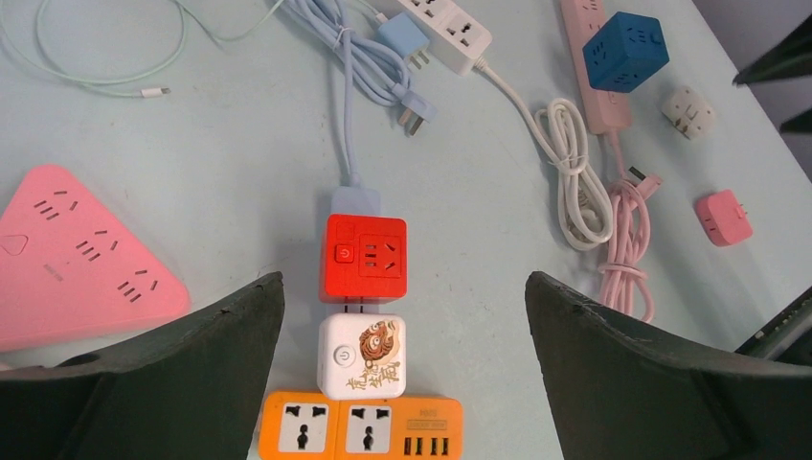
Q: What horizontal direction, left or right, takes the pink triangular socket to the red socket cube @ (362, 259) in this picture?
A: right
Q: Judging by the photo, is the orange power strip more to the left or more to the right than the pink triangular socket?
A: right
Q: The white socket cube @ (362, 356) is fixed in place; which horizontal direction should the pink triangular socket be shifted to reach it?
A: right
Q: Relative to the pink triangular socket, is the white socket cube @ (362, 356) up or down in the image?
A: down
Q: Tell me if the pink triangular socket is up or down from the orange power strip in this photo.
A: up
Q: Take the red socket cube @ (362, 259) as the reference point: in the frame, is the orange power strip up or down from it?
A: down
